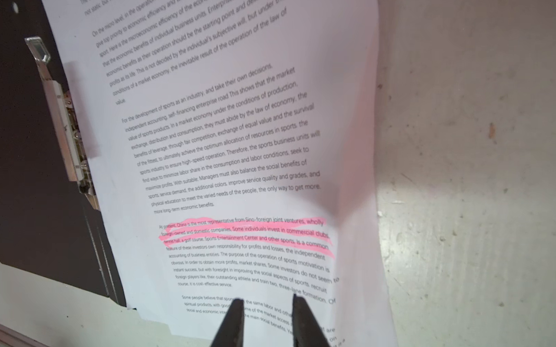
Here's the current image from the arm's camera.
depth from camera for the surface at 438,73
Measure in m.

0.114 m

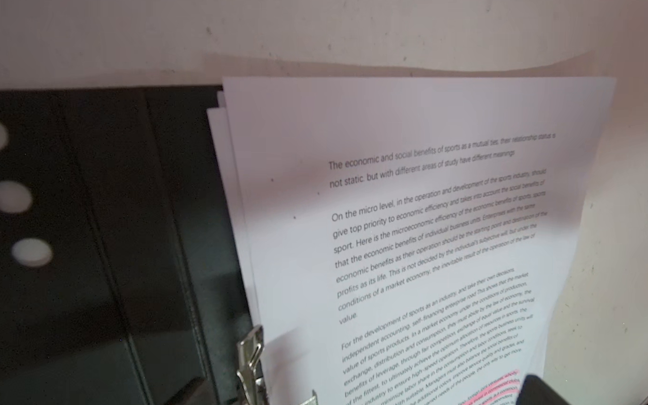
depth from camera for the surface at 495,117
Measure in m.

0.154 m

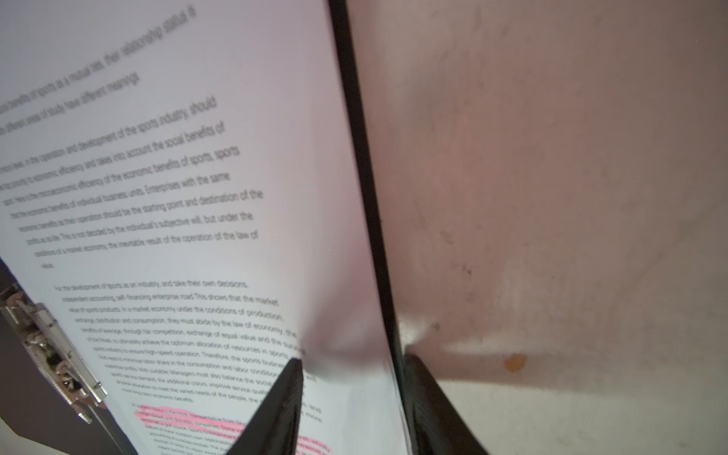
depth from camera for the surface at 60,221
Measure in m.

0.114 m

